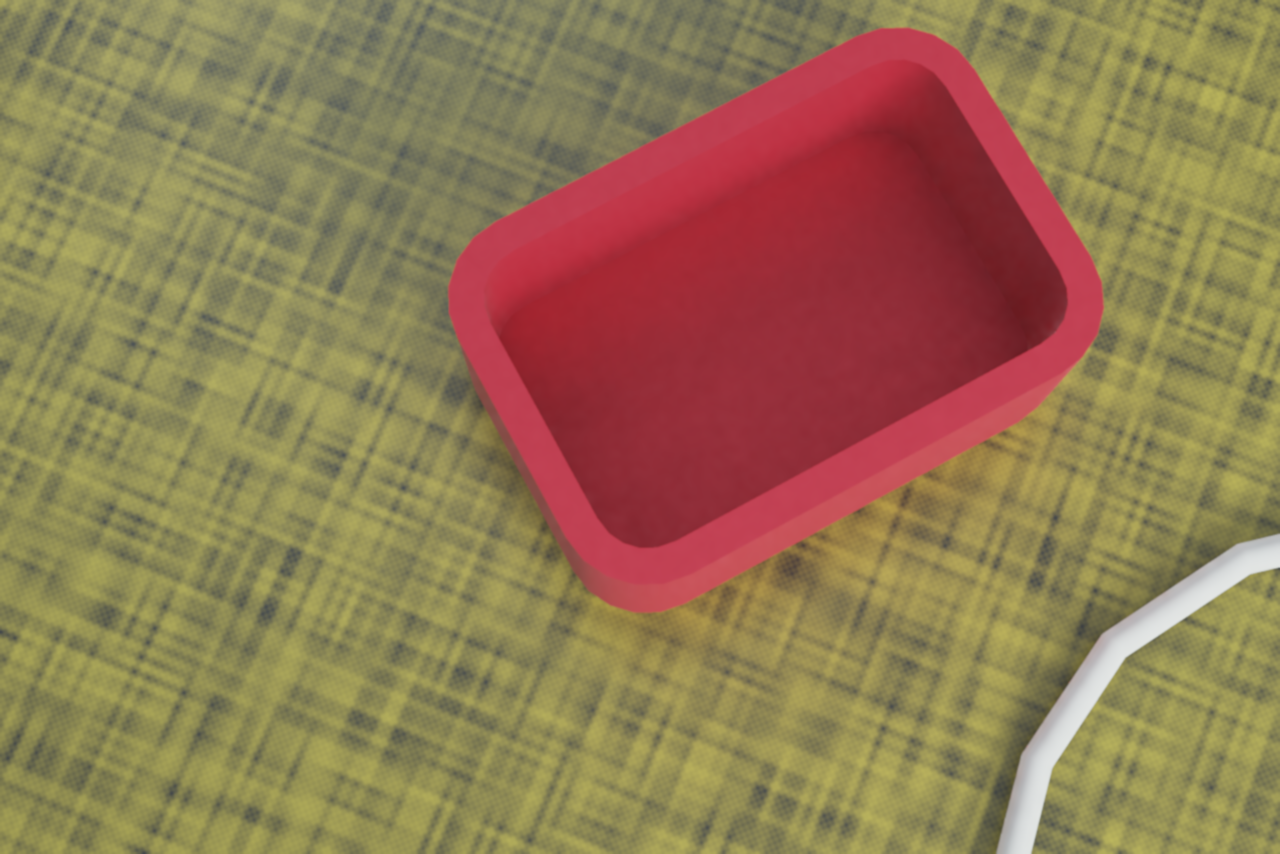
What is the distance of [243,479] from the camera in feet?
1.142

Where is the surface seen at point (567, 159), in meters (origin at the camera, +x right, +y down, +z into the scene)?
(-0.013, -0.050, 0.361)

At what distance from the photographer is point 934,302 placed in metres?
0.353

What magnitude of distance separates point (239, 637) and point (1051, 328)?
151 millimetres

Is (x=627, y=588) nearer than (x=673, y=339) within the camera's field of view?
Yes

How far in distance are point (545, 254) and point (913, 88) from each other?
0.070m

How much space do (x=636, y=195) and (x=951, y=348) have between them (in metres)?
0.067

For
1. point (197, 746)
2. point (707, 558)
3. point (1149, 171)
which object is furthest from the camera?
point (1149, 171)

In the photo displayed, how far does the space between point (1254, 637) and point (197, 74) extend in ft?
0.718

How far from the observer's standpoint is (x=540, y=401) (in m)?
0.348

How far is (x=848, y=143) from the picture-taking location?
359mm

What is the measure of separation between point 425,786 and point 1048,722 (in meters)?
0.108

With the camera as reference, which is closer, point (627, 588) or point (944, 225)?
point (627, 588)

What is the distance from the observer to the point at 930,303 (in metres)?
0.353

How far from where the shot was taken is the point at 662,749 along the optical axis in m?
0.338

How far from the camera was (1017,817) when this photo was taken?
0.330 metres

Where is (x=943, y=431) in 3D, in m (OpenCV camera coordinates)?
(0.049, 0.001, 0.314)

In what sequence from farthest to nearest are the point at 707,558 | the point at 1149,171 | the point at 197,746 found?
the point at 1149,171
the point at 197,746
the point at 707,558

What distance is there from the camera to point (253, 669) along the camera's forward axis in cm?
34.1

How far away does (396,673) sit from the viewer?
34.1cm

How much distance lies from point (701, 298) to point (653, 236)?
0.047ft

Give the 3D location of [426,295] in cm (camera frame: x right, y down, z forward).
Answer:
(-3.9, -2.4, 35.6)
